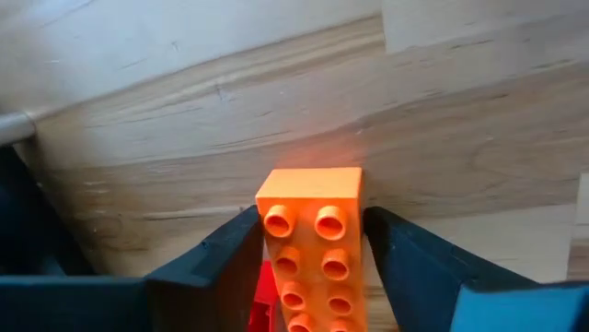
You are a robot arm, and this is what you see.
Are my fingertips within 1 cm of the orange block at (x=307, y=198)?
No.

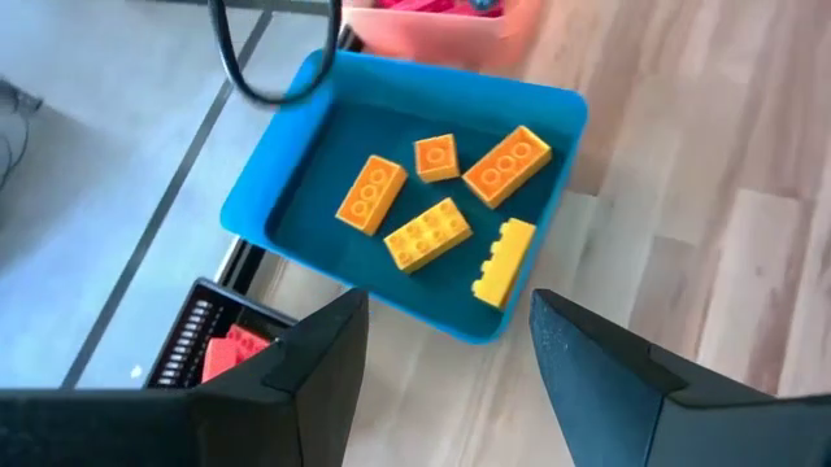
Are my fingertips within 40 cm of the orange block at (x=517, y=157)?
Yes.

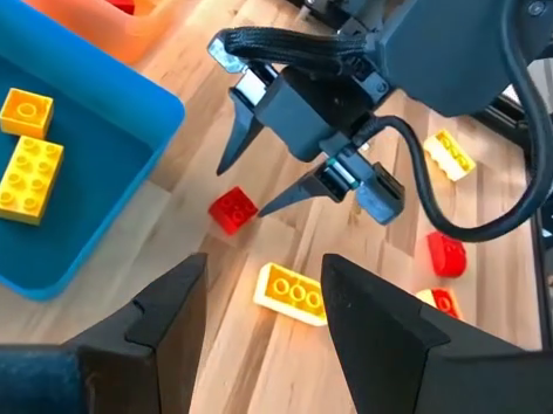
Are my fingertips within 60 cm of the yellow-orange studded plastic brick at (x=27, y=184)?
Yes.

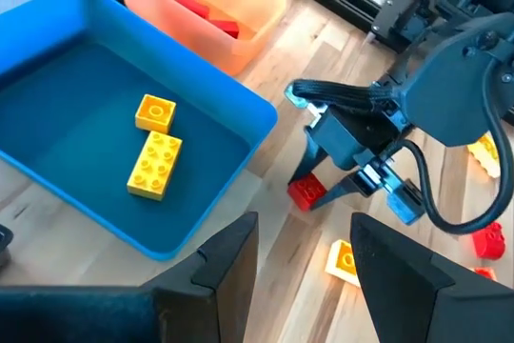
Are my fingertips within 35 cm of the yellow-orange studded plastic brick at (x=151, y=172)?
Yes.

